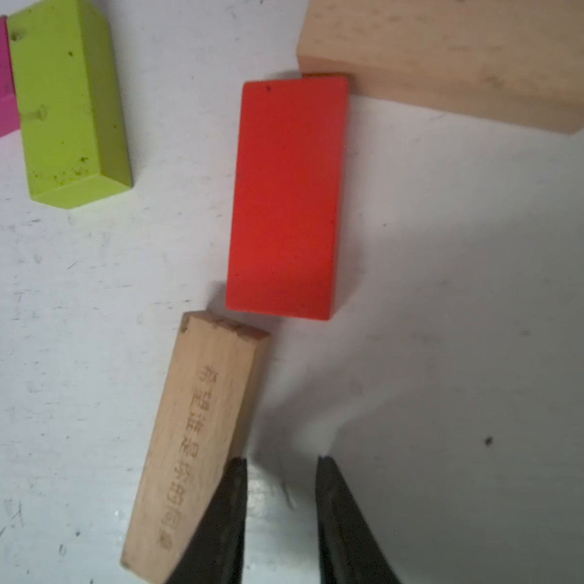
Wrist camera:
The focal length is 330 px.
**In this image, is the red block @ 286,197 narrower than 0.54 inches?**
No

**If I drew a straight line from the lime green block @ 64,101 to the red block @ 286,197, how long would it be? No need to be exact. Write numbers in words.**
Three inches

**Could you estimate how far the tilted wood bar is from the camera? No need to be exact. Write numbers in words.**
Four inches

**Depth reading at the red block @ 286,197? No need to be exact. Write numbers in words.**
Four inches

